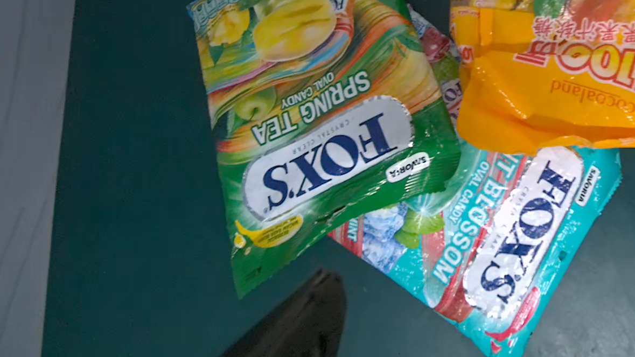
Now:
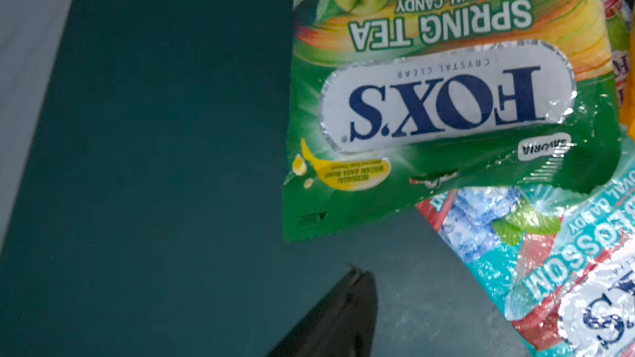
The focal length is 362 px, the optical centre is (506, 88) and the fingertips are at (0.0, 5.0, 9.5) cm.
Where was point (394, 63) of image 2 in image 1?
[288, 144]
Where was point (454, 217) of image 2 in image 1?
[368, 241]
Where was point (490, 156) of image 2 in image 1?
[368, 186]
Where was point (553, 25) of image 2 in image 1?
[385, 81]
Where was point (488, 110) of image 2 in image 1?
[356, 155]
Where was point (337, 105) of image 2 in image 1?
[256, 187]
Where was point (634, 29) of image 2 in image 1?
[458, 62]
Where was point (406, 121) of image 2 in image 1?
[303, 182]
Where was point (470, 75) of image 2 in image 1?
[338, 135]
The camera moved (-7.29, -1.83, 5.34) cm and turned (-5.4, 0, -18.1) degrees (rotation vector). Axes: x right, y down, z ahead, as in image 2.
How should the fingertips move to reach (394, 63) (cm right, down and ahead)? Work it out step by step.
In image 1: (288, 144)
Lens distortion: small
With the camera's turn undone = (288, 144) rotated by (5.4, 0, 18.1) degrees = (287, 40)
Parallax in x = 287 - 394 = -107 px
Pixels from centre = 287 - 506 = -219 px
Depth = (focal length · move right - pixels from centre · move ahead) / parallax = (362 · (-7.29) - (-219) · 5.34) / (-107) = (-2638.98 - (-1169.46)) / (-107) = -1469.52 / (-107) = 13.7 cm
Right of the camera = (x - centre x) · depth / focal length = (394 - 506) · 13.7 / 362 = -4.2 cm
Down from the camera = (y - centre y) · depth / focal length = (63 - 88) · 13.7 / 362 = -0.9 cm
From the fingertips = (right, down, depth) - fingertips = (-4.2, -0.9, 13.7) - (0.0, 5.0, 9.5) = (-4.2, -5.9, 4.2) cm
Between the fingers? no
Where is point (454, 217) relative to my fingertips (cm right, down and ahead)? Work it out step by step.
In image 1: (368, 241)
Lens distortion: small
With the camera's turn undone = (368, 241) rotated by (5.4, 0, 18.1) degrees = (338, 155)
Parallax in x = 338 - 454 = -116 px
Pixels from centre = 338 - 506 = -168 px
Depth = (focal length · move right - pixels from centre · move ahead) / parallax = (362 · (-7.29) - (-168) · 5.34) / (-116) = (-2638.98 - (-897.12)) / (-116) = -1741.86 / (-116) = 15.0 cm
Right of the camera ≈ -2.2 cm
Down from the camera ≈ 5.0 cm
From the fingertips = (right, down, depth) - fingertips = (-2.2, 5.0, 15.0) - (0.0, 5.0, 9.5) = (-2.2, 0.0, 5.5) cm
Between the fingers? no
